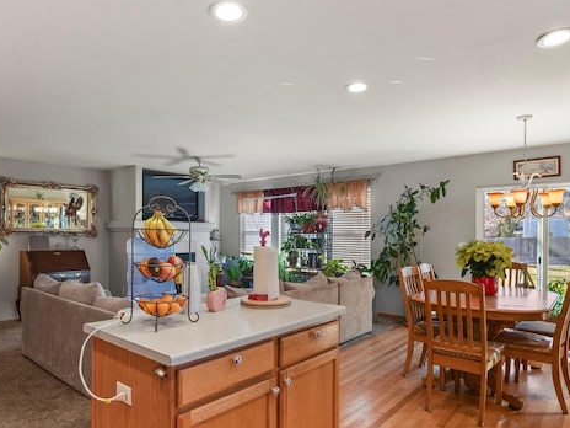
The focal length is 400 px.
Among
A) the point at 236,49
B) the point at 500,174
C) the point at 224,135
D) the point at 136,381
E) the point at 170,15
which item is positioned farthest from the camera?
the point at 500,174

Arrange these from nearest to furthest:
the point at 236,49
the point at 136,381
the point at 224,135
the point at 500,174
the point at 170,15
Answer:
the point at 136,381 < the point at 170,15 < the point at 236,49 < the point at 224,135 < the point at 500,174

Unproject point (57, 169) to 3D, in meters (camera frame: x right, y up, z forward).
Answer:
(-3.66, 0.72, 6.28)

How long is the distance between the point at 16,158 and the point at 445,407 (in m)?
6.10

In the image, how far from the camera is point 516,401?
304 cm

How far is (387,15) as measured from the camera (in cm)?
208

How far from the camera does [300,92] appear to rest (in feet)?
10.3

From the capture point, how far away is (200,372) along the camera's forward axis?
4.86 ft

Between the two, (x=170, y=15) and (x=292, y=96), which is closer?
(x=170, y=15)

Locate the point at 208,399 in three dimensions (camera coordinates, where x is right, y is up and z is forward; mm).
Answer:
(-298, -714, 1518)

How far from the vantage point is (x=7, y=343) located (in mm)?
4382

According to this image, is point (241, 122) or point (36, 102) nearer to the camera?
point (36, 102)

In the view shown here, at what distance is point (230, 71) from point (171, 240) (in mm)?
1390

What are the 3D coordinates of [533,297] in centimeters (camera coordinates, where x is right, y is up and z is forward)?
(205, -69, 347)

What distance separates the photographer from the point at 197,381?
1.47 metres

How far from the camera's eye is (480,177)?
5593 mm

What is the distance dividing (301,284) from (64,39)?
299 centimetres

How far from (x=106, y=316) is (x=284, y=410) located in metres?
1.55

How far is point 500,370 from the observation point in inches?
118

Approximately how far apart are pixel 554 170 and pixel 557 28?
3.41 m

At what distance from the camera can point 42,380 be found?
3268 millimetres

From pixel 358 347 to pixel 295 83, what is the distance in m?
2.98

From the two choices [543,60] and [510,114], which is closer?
[543,60]
